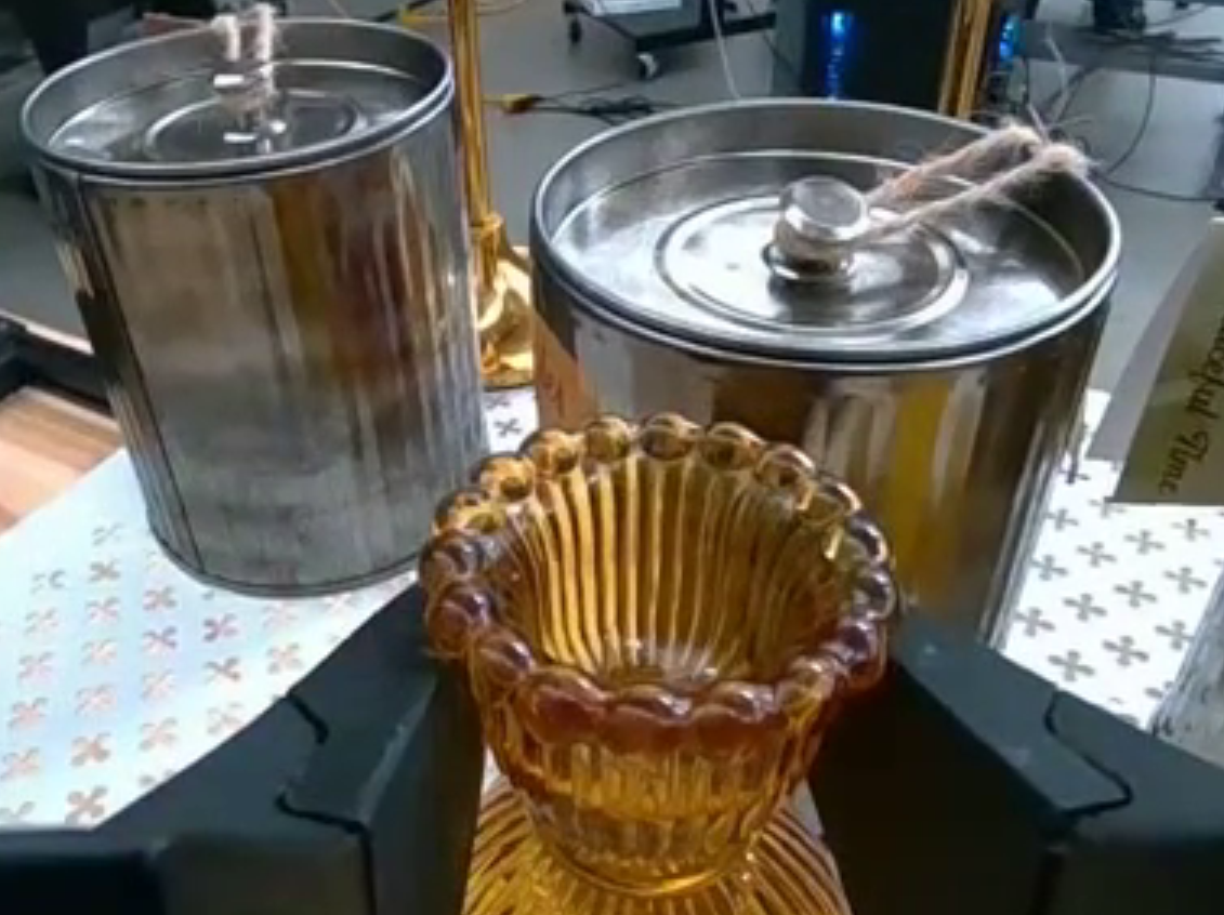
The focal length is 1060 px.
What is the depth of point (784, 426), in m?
0.117
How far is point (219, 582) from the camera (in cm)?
21.0
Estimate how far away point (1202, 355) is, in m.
0.152
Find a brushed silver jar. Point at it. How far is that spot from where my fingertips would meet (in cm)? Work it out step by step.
Where the fingertips would meet: at (657, 601), depth ≈ 10.9 cm
Brushed silver jar: at (248, 180), depth ≈ 15.8 cm
Ahead = object depth − fingertip depth = 15.8 − 10.9 = 4.9 cm
Right of the fingertips ≈ -5.7 cm
Down from the fingertips ≈ -5.5 cm
Total distance = √(ahead² + right² + down²) = √(4.9² + (-5.7)² + (-5.5)²) = 9.3 cm
